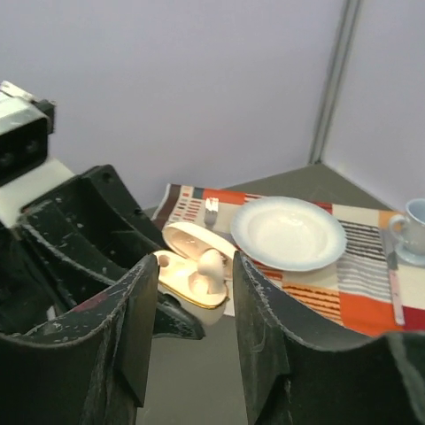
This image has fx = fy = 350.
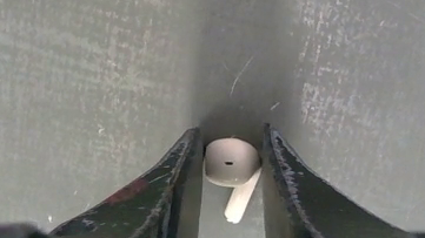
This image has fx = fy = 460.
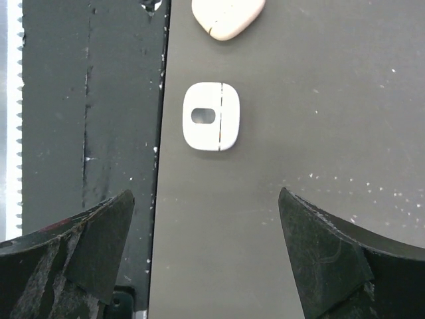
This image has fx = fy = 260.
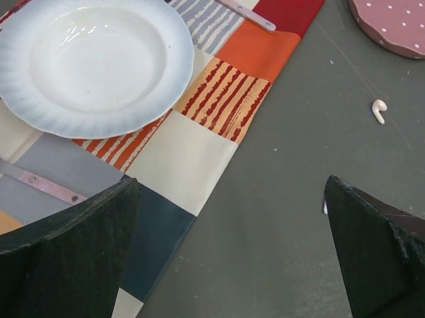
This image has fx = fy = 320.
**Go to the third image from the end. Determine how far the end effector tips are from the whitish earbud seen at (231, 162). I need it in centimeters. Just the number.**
0.8

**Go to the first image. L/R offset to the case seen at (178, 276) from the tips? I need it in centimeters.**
left 1.1

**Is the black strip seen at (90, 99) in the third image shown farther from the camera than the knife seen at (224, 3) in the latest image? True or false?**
False.

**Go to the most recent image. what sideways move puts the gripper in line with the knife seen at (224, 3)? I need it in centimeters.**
left 1.0

